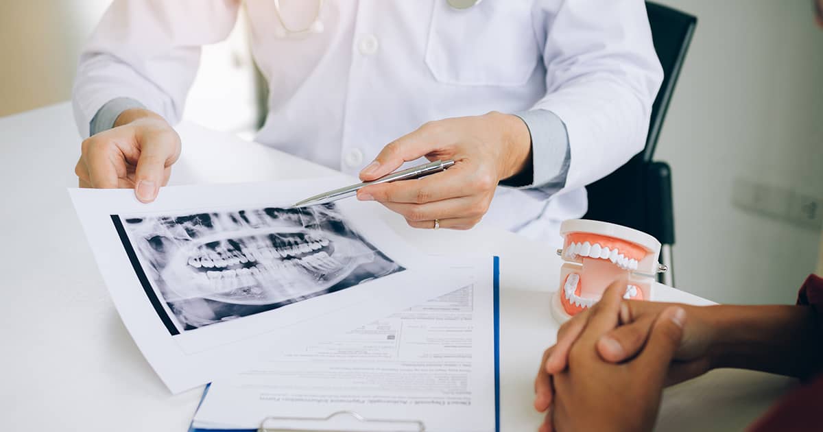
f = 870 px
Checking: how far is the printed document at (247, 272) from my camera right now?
67 centimetres

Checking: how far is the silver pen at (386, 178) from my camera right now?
68 centimetres

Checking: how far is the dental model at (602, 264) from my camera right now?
63 centimetres

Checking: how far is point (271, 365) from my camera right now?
59 centimetres

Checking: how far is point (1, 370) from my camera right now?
61 centimetres

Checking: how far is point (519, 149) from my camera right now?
75 centimetres

